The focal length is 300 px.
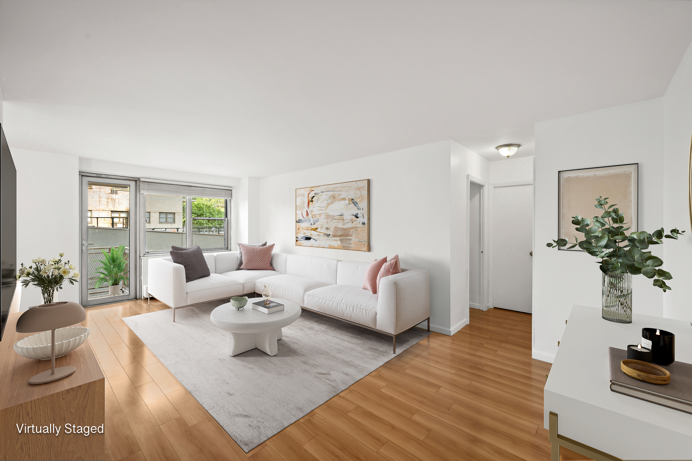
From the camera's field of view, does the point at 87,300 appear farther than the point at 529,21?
Yes

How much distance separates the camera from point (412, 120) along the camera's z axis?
114 inches

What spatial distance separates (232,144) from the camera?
12.4 ft

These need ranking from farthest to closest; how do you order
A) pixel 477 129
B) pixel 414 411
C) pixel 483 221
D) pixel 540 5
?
1. pixel 483 221
2. pixel 477 129
3. pixel 414 411
4. pixel 540 5

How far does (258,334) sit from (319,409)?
4.14ft

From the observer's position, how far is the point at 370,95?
7.80 ft

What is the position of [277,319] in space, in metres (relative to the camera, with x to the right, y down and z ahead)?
(-0.67, 0.86, 2.89)

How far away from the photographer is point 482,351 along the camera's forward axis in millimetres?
3172

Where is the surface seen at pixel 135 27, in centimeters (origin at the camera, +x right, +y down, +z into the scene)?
(-109, -105, 154)

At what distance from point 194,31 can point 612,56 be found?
95.8 inches

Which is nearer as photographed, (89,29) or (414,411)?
(89,29)

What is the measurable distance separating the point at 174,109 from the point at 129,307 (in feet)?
11.8

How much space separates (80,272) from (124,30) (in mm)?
4527

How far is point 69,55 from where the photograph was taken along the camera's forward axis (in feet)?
5.89

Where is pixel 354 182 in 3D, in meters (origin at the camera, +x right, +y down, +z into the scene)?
(0.14, -0.73, 4.56)

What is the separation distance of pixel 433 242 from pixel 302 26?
284 cm

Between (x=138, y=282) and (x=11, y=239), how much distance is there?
3.54m

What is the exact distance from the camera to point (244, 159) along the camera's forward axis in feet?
15.1

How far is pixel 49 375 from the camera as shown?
4.50ft

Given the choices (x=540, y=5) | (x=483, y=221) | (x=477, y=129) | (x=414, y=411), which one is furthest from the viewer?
(x=483, y=221)

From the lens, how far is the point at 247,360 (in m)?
2.93

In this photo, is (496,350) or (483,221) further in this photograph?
(483,221)

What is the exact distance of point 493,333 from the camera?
3682mm
